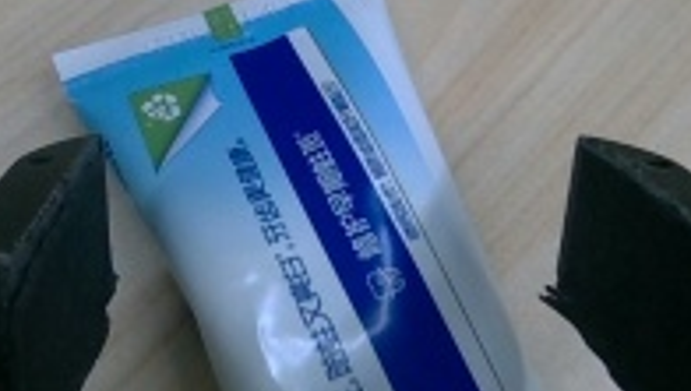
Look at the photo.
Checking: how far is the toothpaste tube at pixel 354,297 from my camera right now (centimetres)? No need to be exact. 11 cm
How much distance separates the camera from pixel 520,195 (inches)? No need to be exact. 6 in
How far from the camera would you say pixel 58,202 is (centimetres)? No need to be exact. 8 cm
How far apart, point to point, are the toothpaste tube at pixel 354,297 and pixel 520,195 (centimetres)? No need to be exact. 4 cm
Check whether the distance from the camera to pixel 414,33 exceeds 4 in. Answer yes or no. yes
